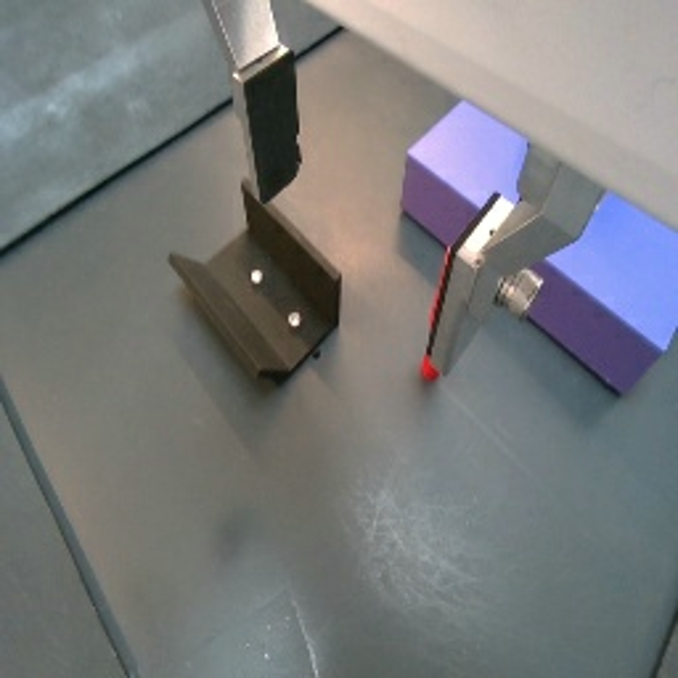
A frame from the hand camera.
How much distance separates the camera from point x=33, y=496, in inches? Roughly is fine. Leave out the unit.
11

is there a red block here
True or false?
false

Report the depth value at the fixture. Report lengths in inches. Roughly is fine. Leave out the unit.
14

